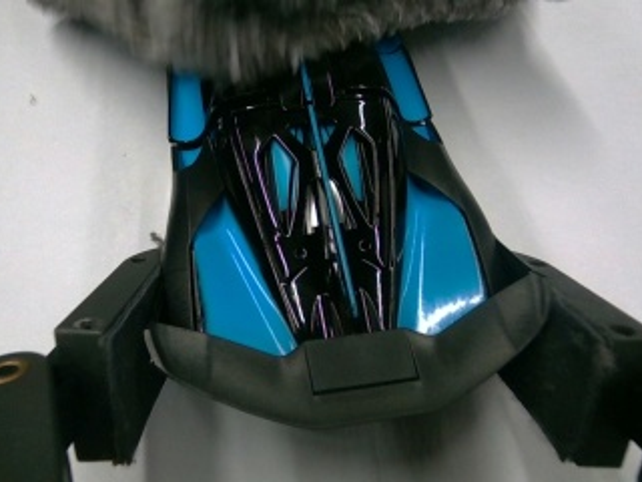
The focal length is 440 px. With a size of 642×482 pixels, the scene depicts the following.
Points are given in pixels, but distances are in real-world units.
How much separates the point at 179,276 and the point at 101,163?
0.07m

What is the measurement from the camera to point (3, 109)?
128 mm

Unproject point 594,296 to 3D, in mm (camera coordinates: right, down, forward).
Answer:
(43, 9, 72)

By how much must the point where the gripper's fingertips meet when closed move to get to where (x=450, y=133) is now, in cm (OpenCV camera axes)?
(3.9, -3.9, 2.2)

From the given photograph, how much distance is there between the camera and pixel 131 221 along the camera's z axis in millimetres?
113

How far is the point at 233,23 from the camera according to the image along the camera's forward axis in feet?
0.30

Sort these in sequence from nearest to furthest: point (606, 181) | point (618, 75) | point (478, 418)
1. point (478, 418)
2. point (606, 181)
3. point (618, 75)

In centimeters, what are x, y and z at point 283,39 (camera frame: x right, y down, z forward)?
(-0.8, -4.2, 9.1)

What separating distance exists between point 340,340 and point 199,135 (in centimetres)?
5.1

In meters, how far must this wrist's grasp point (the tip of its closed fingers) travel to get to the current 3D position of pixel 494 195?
0.05

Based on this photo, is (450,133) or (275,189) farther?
(450,133)

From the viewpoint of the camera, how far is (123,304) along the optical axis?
6.4cm

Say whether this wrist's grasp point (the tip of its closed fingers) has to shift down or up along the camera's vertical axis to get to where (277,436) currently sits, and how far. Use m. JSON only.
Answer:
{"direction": "down", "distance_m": 0.035}

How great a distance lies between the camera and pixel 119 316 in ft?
0.20

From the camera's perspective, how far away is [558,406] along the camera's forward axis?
0.07 metres

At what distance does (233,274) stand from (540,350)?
52 mm

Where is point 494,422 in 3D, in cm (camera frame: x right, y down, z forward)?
(3.7, 3.9, 9.7)

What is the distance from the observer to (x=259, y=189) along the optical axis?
0.260ft

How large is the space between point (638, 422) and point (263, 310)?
0.180ft

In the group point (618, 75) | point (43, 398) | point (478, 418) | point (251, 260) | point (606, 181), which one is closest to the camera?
point (43, 398)

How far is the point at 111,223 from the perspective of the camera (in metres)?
0.11

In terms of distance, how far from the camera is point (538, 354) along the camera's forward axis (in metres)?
0.07

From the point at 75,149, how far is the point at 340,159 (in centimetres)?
8.7

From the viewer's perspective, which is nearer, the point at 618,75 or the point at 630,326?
the point at 630,326

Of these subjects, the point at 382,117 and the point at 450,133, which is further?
the point at 450,133

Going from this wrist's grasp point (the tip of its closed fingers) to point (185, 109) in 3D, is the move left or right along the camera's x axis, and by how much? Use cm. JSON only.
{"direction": "left", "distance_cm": 2.9}

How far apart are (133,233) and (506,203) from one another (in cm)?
10.1
